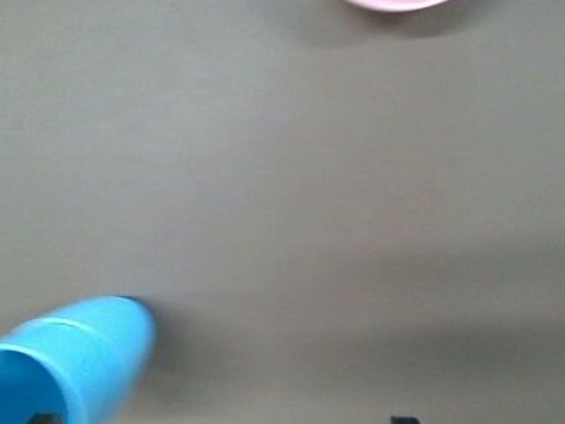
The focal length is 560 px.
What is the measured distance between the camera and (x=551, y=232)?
413mm

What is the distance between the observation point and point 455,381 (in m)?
0.429

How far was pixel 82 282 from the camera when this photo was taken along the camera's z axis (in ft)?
1.463

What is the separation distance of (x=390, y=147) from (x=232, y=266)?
0.495 ft

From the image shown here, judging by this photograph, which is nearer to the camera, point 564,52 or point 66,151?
point 564,52

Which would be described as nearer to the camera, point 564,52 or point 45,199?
point 564,52

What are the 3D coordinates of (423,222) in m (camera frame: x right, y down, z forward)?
(0.105, 0.008, 0.420)

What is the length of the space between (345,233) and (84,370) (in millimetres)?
212

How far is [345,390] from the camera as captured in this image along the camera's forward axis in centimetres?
43.7

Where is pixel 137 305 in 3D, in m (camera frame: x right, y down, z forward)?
(-0.115, 0.074, 0.434)

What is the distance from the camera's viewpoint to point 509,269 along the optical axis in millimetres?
418

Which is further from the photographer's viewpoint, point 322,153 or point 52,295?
point 52,295

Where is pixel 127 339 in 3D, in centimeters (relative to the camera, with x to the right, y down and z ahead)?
(-10.5, 8.7, 37.0)

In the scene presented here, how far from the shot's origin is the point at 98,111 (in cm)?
43.2

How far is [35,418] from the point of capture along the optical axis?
0.462 feet

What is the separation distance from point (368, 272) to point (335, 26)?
0.184 meters

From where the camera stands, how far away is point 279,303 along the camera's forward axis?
1.426 ft

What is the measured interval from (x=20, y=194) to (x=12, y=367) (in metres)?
0.164

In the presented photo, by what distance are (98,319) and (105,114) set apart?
0.535ft

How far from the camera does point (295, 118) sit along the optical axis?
420 millimetres

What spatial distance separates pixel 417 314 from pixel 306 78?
0.197 meters
